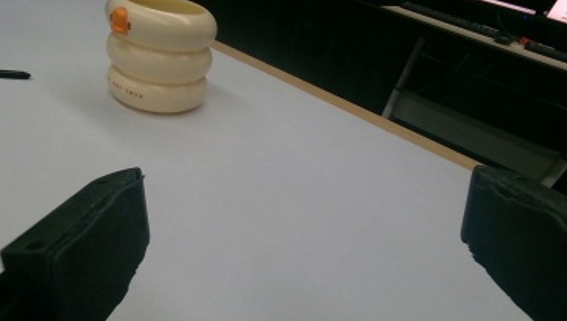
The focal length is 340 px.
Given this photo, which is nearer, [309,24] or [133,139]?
[133,139]

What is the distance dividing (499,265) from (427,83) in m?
1.800

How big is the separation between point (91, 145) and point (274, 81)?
11.83 inches

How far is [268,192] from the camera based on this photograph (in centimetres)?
28.8

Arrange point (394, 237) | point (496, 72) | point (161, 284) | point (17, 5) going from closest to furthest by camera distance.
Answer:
1. point (161, 284)
2. point (394, 237)
3. point (17, 5)
4. point (496, 72)

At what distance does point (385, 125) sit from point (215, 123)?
0.954ft

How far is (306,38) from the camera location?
5.615 feet

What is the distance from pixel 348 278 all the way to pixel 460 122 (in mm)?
1698

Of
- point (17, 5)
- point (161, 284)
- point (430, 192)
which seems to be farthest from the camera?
point (17, 5)

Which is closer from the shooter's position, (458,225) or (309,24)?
(458,225)

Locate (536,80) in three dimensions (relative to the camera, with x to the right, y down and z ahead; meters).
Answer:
(1.103, -0.351, 1.490)

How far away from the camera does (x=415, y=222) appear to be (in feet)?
1.014

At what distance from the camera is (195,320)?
18.1 cm

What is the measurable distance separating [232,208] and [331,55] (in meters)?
1.638

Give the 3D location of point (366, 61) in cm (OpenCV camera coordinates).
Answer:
(42.1, -50.2, 172.1)

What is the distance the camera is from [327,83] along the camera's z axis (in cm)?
183.4

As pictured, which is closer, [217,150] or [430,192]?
[217,150]

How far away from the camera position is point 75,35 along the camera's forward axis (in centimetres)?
46.0

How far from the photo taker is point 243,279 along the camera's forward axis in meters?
0.211

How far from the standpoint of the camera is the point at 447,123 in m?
1.718

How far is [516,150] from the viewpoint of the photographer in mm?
1601

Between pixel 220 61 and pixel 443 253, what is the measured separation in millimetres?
408

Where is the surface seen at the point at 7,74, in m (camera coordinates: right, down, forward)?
(-0.273, -0.085, 0.324)
